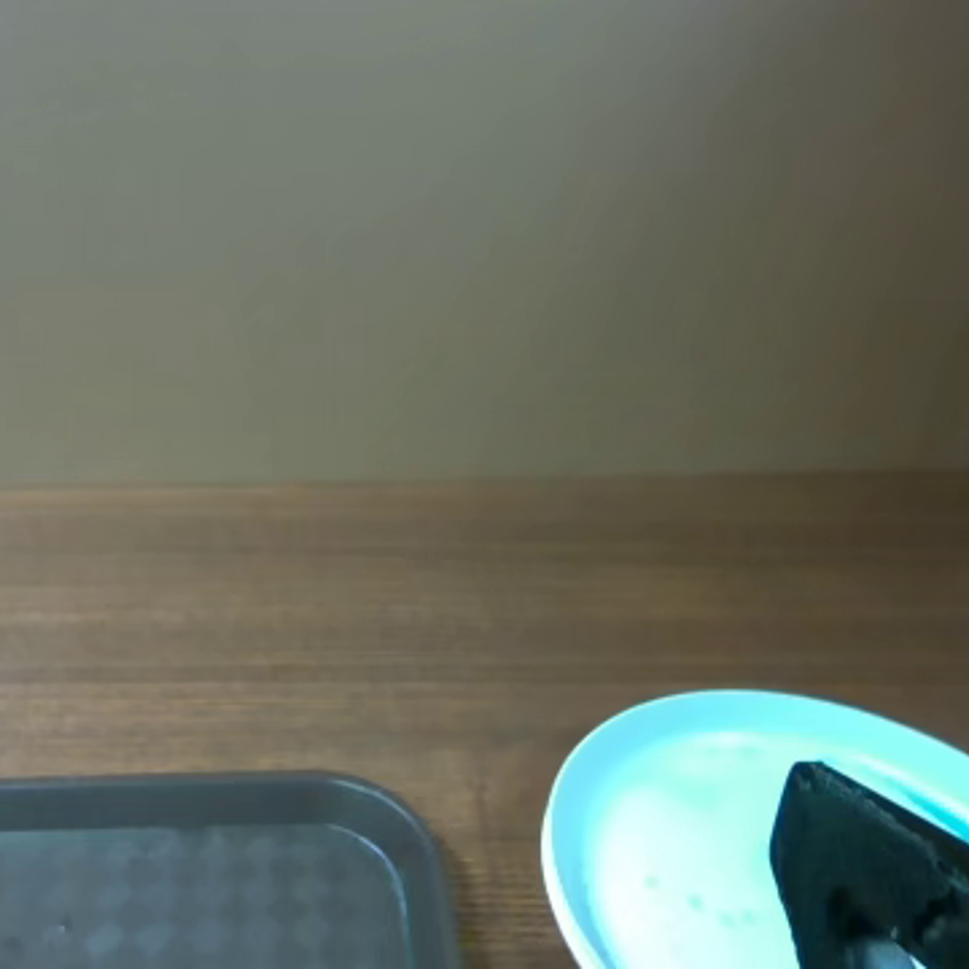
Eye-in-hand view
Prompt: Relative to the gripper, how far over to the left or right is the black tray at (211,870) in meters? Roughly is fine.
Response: 0.05 metres to the left

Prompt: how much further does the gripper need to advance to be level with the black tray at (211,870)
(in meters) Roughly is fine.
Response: 0.16 metres

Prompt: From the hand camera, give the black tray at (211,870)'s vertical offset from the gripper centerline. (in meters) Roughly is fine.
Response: 0.19 metres down

